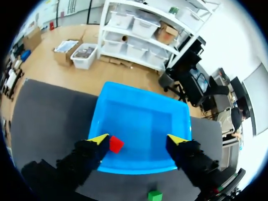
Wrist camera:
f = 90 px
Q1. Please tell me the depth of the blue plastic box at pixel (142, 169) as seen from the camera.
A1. 12.5 centimetres

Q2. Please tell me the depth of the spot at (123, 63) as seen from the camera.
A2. 125.3 centimetres

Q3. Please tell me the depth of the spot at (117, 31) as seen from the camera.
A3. 77.5 centimetres

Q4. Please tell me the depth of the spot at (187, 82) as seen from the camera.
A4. 90.4 centimetres

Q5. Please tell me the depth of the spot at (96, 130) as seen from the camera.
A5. 13.1 centimetres

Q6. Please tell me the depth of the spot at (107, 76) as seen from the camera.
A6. 112.6 centimetres

